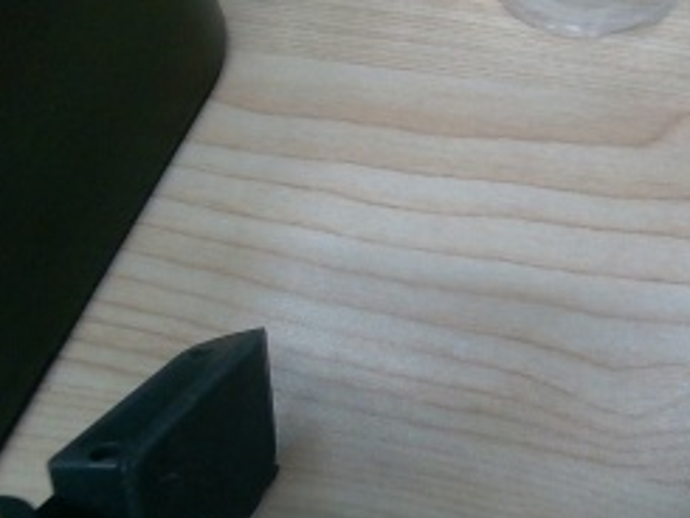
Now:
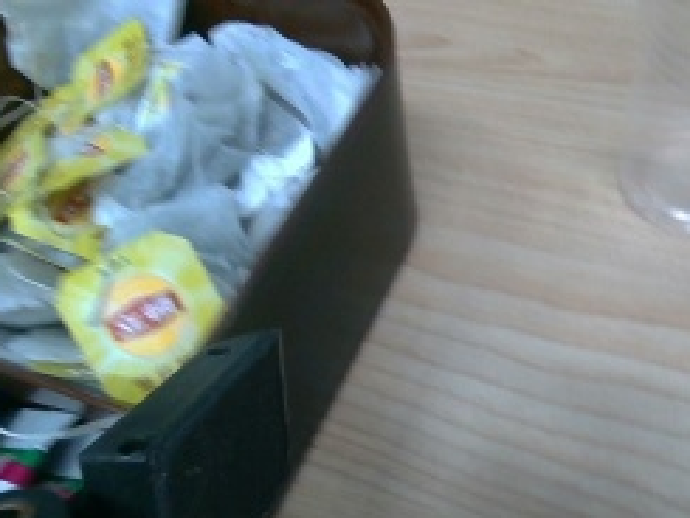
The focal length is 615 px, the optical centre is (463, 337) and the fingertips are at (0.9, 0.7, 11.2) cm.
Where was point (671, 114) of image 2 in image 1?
out of view
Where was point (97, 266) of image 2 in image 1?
out of view
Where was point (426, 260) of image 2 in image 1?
[241, 93]
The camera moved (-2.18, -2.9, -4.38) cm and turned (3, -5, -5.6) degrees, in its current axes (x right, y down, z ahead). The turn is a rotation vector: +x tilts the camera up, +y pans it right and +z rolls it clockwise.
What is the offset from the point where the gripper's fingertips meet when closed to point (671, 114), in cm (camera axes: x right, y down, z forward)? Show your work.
Match in image 1: out of view, so can't triangulate
Depth by eye: about 16.7 cm
Right of the camera = (x - centre x) * depth / focal length = (671 - 463) * 16.7 / 615 = 5.6 cm
Down from the camera = (y - centre y) * depth / focal length = (114 - 337) * 16.7 / 615 = -6.1 cm
From the fingertips = (right, down, depth) - fingertips = (5.6, -6.1, 16.7) - (0.9, 0.7, 11.2) = (4.7, -6.8, 5.5) cm
Would the fingertips close on that exact spot? no
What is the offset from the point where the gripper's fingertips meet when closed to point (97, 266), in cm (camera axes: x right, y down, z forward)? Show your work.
Match in image 1: out of view, so can't triangulate
Depth by eye: about 12.0 cm
Right of the camera = (x - centre x) * depth / focal length = (97 - 463) * 12.0 / 615 = -7.1 cm
Down from the camera = (y - centre y) * depth / focal length = (266 - 337) * 12.0 / 615 = -1.4 cm
From the fingertips = (right, down, depth) - fingertips = (-7.1, -1.4, 12.0) - (0.9, 0.7, 11.2) = (-8.0, -2.1, 0.8) cm
Would the fingertips close on that exact spot? no
